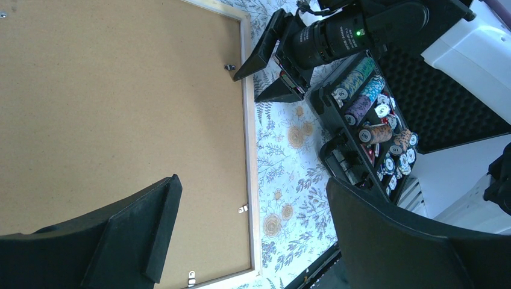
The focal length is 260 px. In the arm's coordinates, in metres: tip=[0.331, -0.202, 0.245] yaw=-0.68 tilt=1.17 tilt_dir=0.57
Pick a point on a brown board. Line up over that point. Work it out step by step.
Brown board: pixel (121, 99)
Going straight down, the gripper lands at: (148, 189)
Offset right in the image ≈ -0.042 m
Offset up in the image ≈ 0.111 m
Image right, in the arm's axes = (cos(yaw), sin(yaw)) = (cos(-0.68), sin(-0.68)) = (0.778, -0.629)
Image up, in the arm's axes = (-sin(yaw), cos(yaw)) = (0.629, 0.778)
Move = offset right × image right + offset up × image up = -0.042 × (0.778, -0.629) + 0.111 × (0.629, 0.778) = (0.037, 0.113) m
Target = tip + move = (0.331, -0.202) + (0.037, 0.113) = (0.368, -0.089) m
Distance to move = √(0.037² + 0.113²) = 0.119 m
Lined up to begin with (within 0.02 m)? 0.119 ≥ 0.02, so no
